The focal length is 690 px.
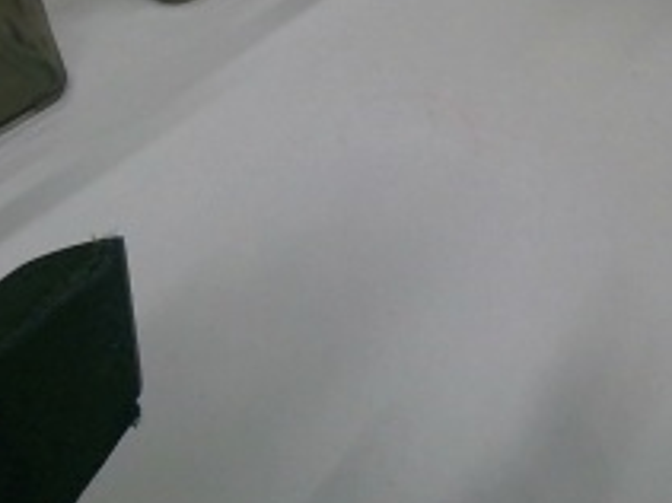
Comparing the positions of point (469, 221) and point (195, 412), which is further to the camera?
point (469, 221)

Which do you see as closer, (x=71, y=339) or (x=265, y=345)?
(x=71, y=339)

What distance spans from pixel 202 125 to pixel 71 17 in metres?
0.066

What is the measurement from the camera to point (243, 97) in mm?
206

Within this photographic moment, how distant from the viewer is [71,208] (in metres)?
0.182

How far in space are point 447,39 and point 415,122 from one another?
41 mm

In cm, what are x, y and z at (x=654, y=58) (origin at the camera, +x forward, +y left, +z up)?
(22.0, -10.8, 6.5)

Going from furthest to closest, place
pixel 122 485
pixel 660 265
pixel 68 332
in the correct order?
pixel 660 265
pixel 122 485
pixel 68 332

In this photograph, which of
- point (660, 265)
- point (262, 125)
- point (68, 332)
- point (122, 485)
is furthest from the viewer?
point (262, 125)

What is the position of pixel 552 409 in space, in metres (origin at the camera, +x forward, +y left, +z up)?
(0.151, -0.048, -0.035)

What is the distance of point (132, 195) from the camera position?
0.604ft

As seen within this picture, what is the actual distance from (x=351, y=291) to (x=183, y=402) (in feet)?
0.149

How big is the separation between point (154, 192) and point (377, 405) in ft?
0.267

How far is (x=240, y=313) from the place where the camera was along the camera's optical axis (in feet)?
0.541

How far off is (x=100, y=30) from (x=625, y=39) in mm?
173

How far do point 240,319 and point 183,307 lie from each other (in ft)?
0.045

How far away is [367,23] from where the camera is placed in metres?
0.227

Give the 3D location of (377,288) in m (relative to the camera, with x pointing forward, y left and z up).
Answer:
(0.169, -0.010, -0.009)

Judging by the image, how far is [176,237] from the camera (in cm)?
17.7

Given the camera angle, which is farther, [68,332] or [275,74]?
[275,74]

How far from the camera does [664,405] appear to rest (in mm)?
151

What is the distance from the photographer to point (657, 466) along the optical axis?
0.143 m

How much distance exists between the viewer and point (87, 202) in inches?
7.22
